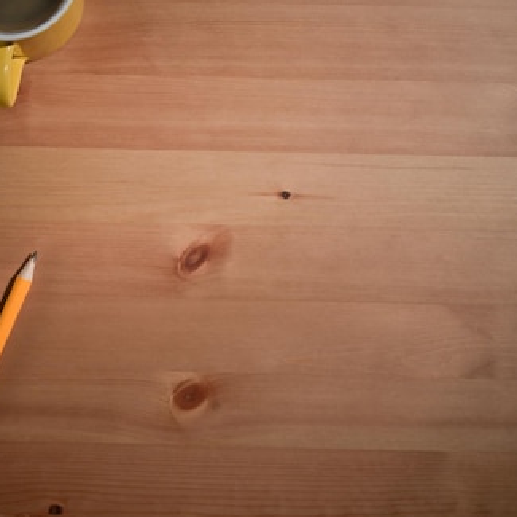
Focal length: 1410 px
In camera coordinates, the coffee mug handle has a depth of 84.0 cm.
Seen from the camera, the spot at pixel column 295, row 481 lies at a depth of 95.0 cm.
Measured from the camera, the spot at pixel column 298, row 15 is 93.1 cm away.
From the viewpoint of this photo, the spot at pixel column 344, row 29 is 93.3 cm away.
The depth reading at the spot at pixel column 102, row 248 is 93.8 cm.
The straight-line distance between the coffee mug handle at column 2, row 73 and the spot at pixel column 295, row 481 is 33.7 cm.
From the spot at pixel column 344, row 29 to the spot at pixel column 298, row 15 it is 3.2 cm.
